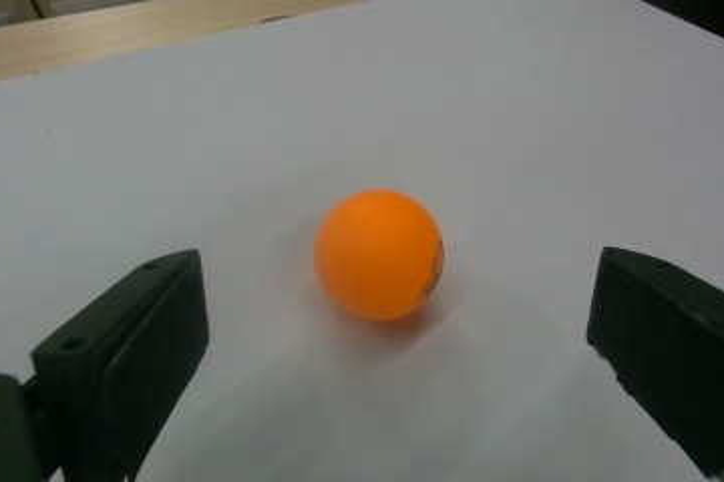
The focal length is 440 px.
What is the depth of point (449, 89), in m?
0.232
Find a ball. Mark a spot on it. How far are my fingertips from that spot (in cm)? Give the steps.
Where the fingertips would meet: at (391, 270), depth: about 11.4 cm
Ball: at (379, 254), depth: about 12.0 cm
Forward = object depth - fingertip depth = 12.0 - 11.4 = 0.6 cm
Right of the fingertips: about -0.3 cm
Down from the fingertips: about -0.4 cm
Straight-line distance = sqrt(forward^2 + right^2 + down^2) = sqrt(0.6^2 + (-0.3)^2 + (-0.4)^2) = 0.8 cm
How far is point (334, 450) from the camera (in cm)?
11.9
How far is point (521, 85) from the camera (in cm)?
24.2
